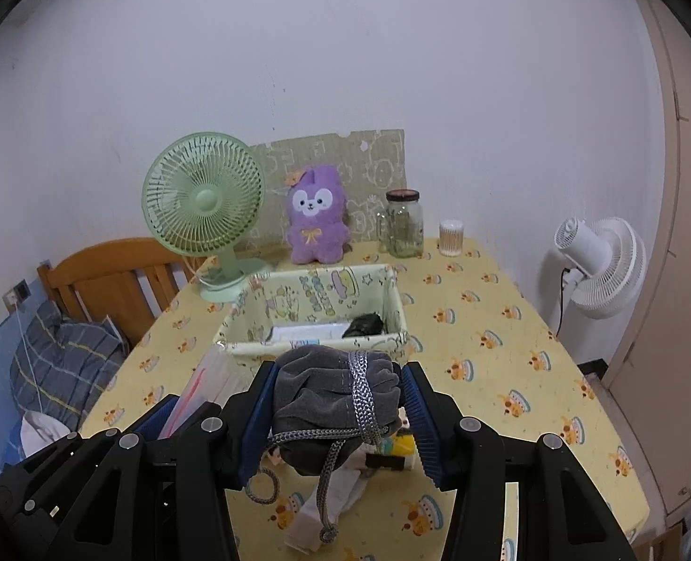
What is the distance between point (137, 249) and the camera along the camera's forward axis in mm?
705

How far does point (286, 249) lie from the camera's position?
0.716 metres

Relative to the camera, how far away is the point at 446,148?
2.013ft

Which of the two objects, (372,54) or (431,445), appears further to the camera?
(372,54)

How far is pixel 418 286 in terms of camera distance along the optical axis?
0.508 m

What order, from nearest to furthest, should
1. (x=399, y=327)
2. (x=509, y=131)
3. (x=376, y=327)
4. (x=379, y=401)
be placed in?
(x=379, y=401), (x=399, y=327), (x=376, y=327), (x=509, y=131)

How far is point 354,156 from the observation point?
0.631m

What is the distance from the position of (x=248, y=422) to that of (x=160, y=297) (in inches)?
35.47

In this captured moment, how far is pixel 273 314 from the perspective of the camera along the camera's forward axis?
41.0 cm

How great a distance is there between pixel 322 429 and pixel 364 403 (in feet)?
0.058

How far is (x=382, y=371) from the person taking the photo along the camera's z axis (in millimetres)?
105

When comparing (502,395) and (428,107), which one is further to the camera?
(428,107)

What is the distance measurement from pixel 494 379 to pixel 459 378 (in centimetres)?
4.5

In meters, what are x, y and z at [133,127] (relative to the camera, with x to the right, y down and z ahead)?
(-0.583, -0.437, 0.558)

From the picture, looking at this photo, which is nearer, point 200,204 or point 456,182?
point 200,204

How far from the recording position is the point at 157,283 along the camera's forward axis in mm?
761

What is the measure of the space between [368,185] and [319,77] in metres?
0.291

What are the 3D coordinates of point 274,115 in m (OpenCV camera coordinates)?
(-0.162, -0.386, 0.584)

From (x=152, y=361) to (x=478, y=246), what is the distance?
715 millimetres

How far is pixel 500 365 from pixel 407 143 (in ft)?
1.710

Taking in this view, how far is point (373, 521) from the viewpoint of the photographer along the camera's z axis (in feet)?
0.586

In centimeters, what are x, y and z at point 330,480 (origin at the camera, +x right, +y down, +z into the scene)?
(-1.2, 17.0, 20.4)

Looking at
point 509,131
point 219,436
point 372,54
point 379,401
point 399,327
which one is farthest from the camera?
point 509,131
